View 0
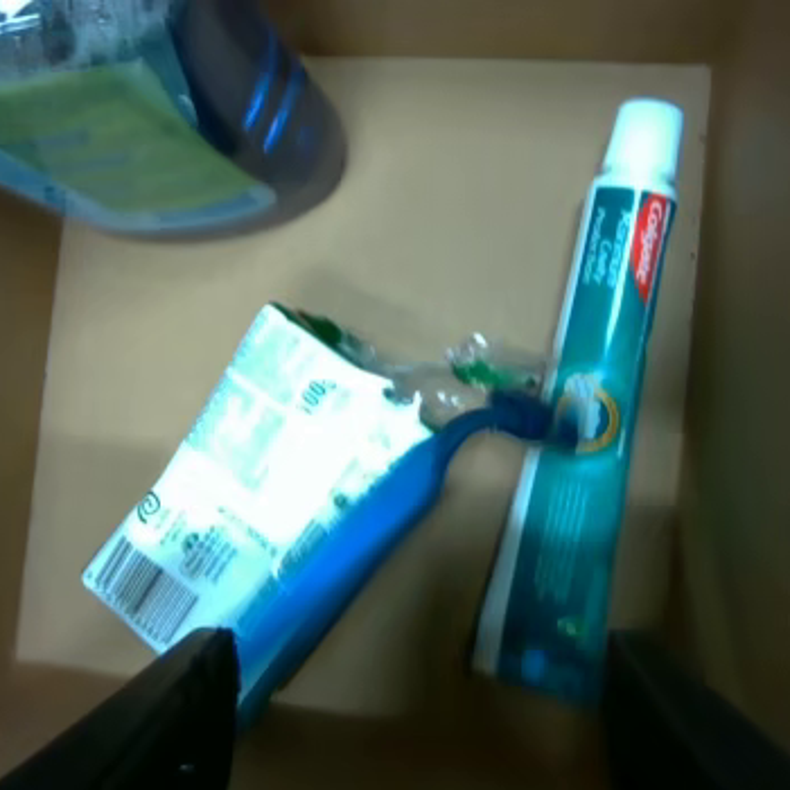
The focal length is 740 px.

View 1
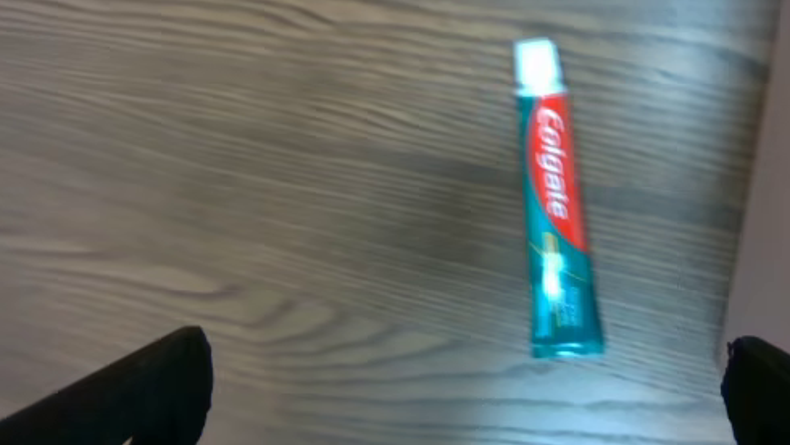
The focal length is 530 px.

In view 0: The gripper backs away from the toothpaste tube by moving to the left.
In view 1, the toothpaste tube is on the right.
